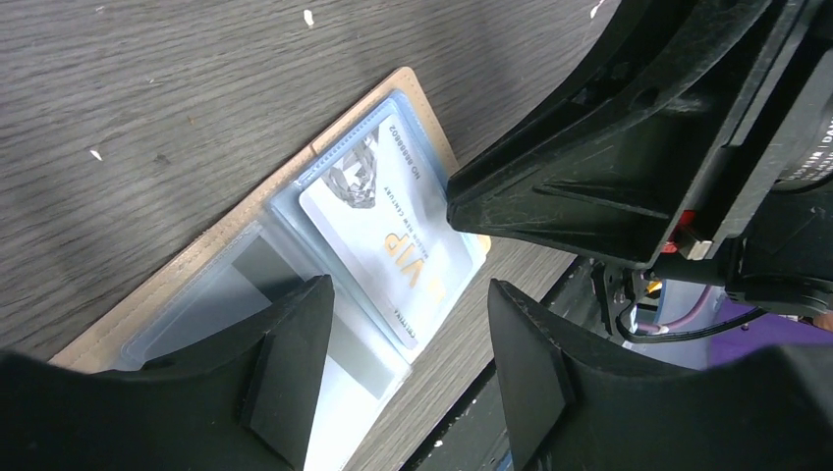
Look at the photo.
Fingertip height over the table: 1.2 inches.
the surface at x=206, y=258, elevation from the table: 0.0 inches.
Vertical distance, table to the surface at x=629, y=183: 3.0 inches.
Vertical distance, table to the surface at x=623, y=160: 3.0 inches.
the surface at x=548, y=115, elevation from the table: 1.9 inches.
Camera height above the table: 5.4 inches.
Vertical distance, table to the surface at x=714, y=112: 4.1 inches.
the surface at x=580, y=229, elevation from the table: 2.4 inches.
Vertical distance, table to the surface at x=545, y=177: 2.2 inches.
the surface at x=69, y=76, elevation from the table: 0.0 inches.
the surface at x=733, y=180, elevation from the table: 4.2 inches.
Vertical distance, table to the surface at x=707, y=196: 3.9 inches.
